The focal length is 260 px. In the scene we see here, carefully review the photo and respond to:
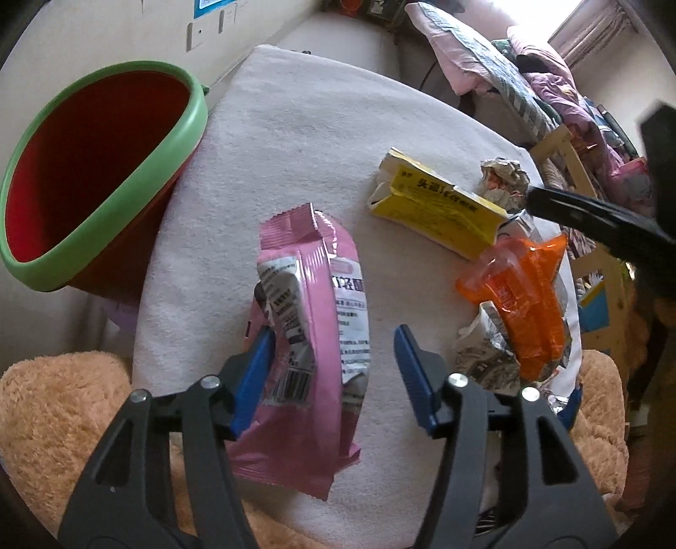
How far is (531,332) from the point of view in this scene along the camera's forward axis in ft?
0.501

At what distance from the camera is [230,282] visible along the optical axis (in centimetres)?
15.0

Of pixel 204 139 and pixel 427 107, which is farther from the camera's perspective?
pixel 427 107

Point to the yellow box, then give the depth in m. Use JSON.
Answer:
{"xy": [440, 211], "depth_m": 0.188}

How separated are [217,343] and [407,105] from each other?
13.13 inches

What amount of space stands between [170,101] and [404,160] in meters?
0.234

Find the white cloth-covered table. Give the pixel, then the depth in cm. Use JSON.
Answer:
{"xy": [296, 139], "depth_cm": 20.4}

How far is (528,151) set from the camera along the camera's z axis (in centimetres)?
56.8

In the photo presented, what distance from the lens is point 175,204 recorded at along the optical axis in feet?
0.500

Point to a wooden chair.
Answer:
(604,266)

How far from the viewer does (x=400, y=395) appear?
16.0 centimetres

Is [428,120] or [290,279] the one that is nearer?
[290,279]

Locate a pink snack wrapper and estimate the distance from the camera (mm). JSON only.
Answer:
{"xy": [313, 334], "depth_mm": 102}

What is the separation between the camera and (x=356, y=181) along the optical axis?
20.7 centimetres

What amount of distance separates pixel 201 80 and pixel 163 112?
59.7cm

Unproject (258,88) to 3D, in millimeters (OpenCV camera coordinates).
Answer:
(-80, -184, 214)

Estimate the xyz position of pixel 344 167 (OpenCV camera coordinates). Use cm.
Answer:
(0.7, -8.3, 20.8)

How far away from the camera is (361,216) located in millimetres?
197

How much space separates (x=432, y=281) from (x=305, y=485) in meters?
0.170

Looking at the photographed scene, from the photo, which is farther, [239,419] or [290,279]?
[290,279]

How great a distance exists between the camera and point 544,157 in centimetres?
51.7

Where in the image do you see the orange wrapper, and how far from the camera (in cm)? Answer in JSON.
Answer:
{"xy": [524, 287], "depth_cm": 16.6}
